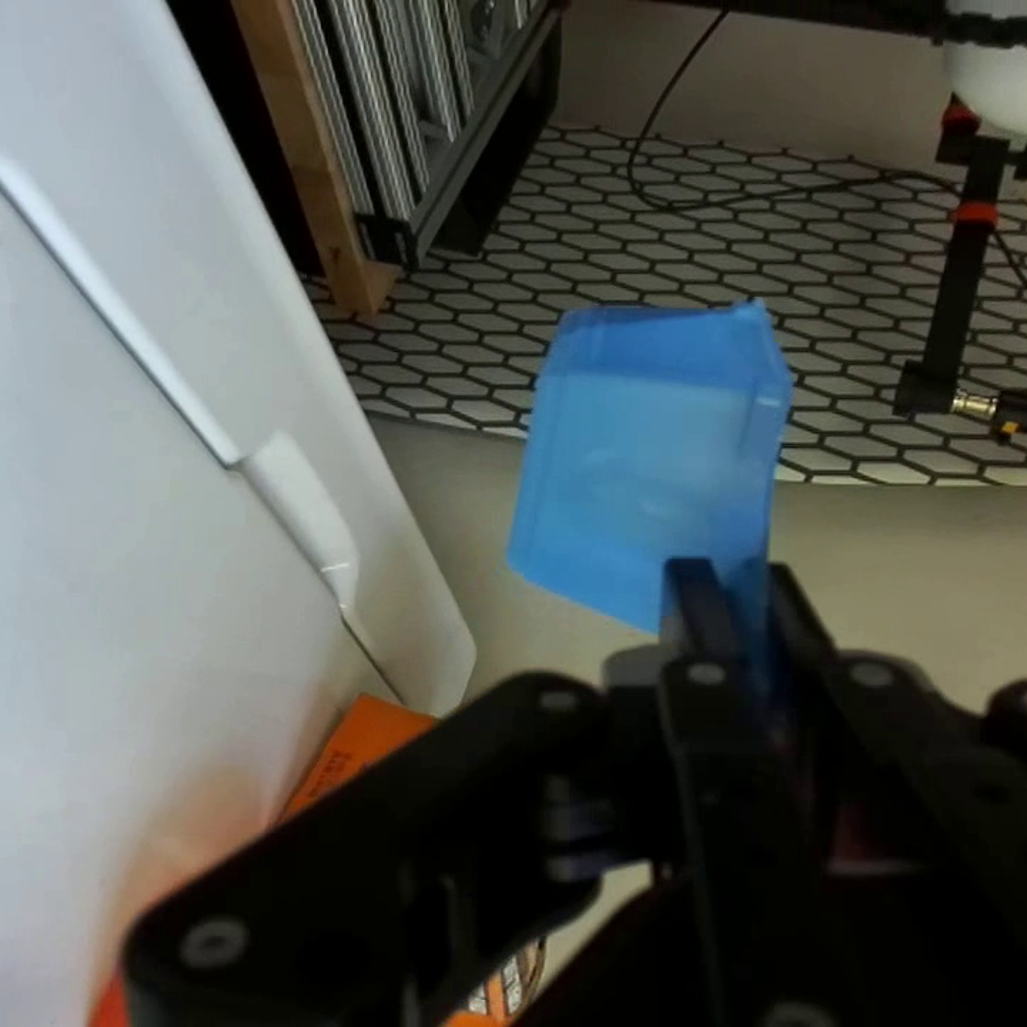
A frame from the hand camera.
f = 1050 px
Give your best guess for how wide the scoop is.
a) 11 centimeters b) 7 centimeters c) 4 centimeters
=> c
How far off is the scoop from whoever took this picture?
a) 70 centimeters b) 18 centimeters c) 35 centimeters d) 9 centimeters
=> b
